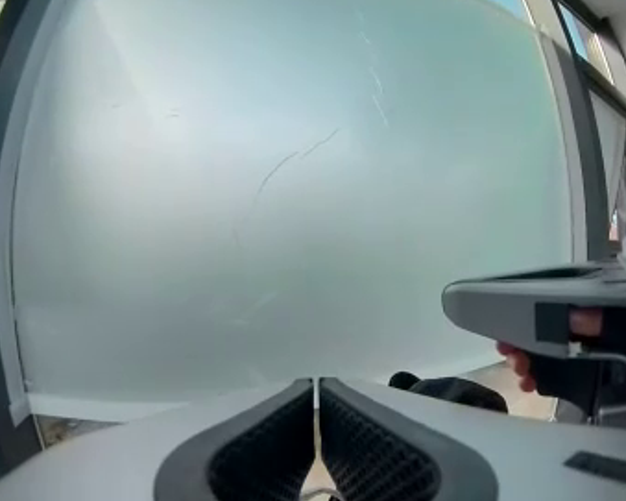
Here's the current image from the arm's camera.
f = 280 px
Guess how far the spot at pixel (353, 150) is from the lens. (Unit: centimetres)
57.7 cm.

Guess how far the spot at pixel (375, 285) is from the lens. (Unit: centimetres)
59.0 cm.

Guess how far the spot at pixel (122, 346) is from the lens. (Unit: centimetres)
46.3 cm.

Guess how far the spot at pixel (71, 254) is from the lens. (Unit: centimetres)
43.7 cm.

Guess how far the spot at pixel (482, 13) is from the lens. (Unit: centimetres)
70.5 cm.

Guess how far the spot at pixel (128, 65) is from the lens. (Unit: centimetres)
45.3 cm.

